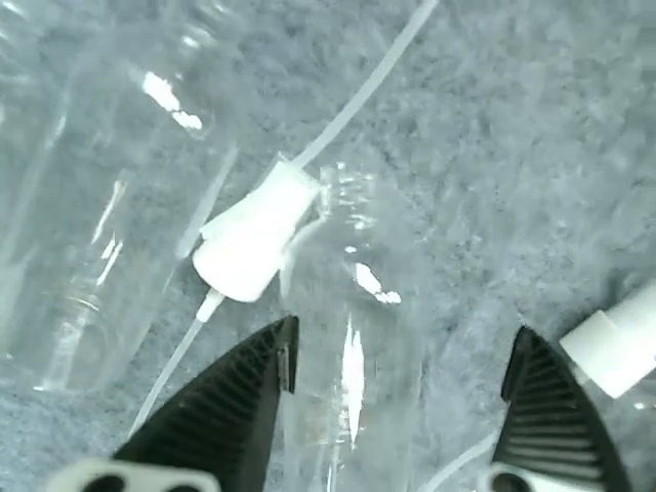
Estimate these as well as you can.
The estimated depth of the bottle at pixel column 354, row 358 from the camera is 16 cm.
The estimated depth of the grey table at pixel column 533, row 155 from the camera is 14 cm.
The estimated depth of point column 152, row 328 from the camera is 16 cm.
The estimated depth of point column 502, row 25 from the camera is 12 cm.
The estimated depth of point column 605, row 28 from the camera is 12 cm.
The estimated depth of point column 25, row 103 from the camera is 13 cm.
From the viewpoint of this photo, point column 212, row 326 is 16 cm away.
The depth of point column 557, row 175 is 14 cm.
